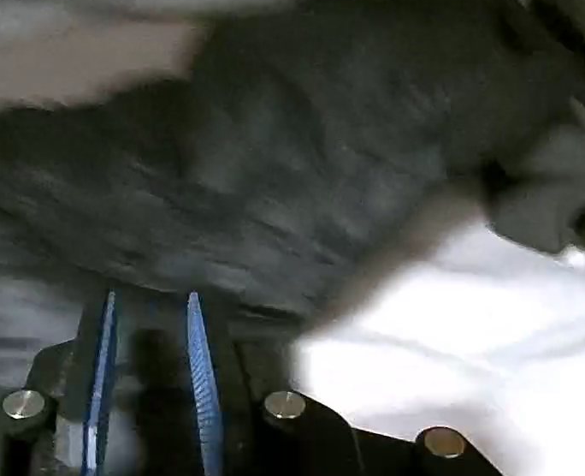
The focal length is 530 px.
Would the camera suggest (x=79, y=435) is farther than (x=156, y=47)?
No

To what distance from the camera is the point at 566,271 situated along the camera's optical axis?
0.230 meters

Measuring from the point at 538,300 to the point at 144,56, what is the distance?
0.292 meters

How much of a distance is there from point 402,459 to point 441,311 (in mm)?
145

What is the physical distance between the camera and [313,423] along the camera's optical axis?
0.260 ft

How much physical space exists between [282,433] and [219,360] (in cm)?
2.1

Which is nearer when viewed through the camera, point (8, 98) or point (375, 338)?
point (375, 338)

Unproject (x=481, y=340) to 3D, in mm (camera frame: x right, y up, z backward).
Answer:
(80, -43, -206)

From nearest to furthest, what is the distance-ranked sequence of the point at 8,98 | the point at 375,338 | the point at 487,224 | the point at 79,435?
the point at 79,435 → the point at 375,338 → the point at 487,224 → the point at 8,98

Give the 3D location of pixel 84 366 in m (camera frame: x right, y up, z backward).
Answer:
(-0.034, -0.023, -0.083)

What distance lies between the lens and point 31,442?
68 millimetres

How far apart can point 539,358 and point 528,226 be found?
0.208ft

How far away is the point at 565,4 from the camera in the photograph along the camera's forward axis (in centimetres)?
24.3

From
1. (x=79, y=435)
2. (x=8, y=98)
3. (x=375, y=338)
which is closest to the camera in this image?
(x=79, y=435)

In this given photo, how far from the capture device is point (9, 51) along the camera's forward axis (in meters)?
0.354

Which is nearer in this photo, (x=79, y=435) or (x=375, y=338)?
(x=79, y=435)

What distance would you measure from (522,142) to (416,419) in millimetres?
128

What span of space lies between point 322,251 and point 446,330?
66mm

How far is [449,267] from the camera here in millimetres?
230

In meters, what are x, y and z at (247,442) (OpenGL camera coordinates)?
(-0.005, -0.031, -0.075)

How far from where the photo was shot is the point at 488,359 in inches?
7.91

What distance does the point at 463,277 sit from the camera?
22.7 cm

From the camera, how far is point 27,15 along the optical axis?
36.3cm
